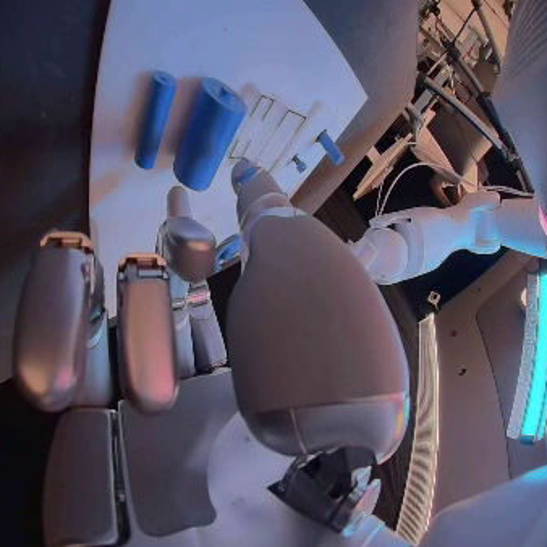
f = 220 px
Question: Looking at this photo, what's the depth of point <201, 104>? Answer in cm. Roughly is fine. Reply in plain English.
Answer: Point <201, 104> has a depth from the camera of 10 cm.

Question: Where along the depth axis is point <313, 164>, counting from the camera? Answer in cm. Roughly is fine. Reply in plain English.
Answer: From where the picture was taken, point <313, 164> is about 38 cm away.

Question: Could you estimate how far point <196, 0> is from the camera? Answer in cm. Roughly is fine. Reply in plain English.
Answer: Measured from the camera, point <196, 0> is 7 cm away.

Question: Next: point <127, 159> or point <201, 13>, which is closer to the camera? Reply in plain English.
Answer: Out of point <127, 159> and point <201, 13>, closest to the camera is point <201, 13>.

